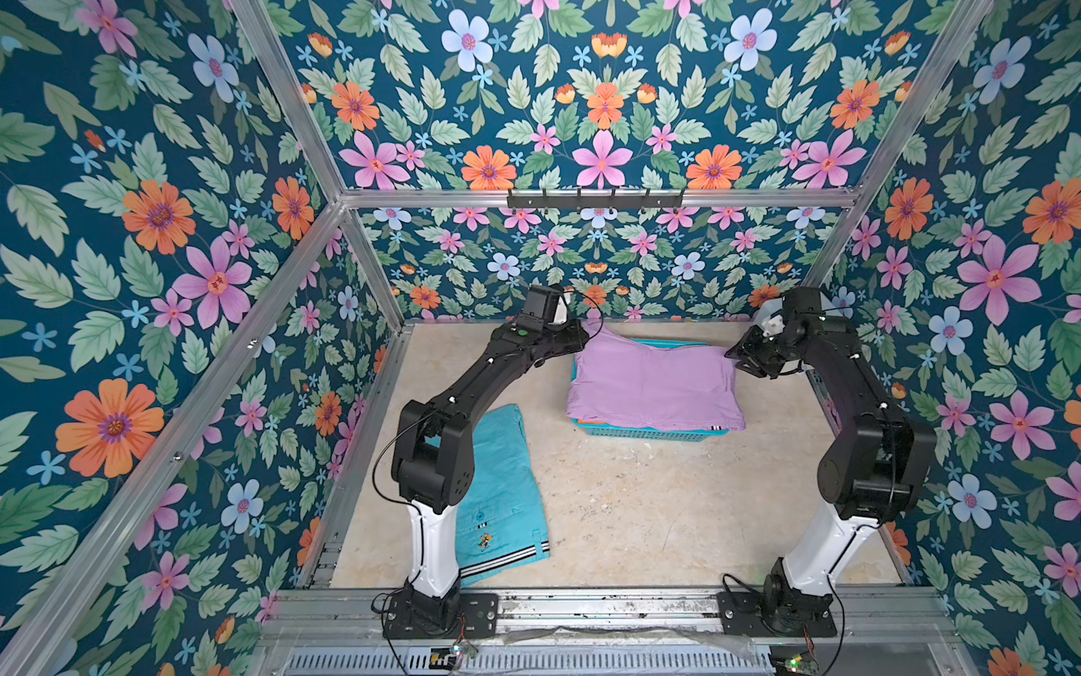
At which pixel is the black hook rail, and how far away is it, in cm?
(544, 201), 94.7 cm
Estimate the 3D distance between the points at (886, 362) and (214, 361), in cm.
127.1
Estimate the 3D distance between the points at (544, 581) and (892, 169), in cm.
111.4
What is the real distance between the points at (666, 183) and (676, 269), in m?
0.253
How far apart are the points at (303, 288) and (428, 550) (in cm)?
61.8
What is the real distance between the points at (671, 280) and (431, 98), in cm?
72.3
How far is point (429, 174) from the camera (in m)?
0.924
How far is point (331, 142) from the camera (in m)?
0.869
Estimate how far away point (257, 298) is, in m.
0.733
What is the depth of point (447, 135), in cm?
85.8
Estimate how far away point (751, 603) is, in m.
0.760
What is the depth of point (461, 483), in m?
0.544
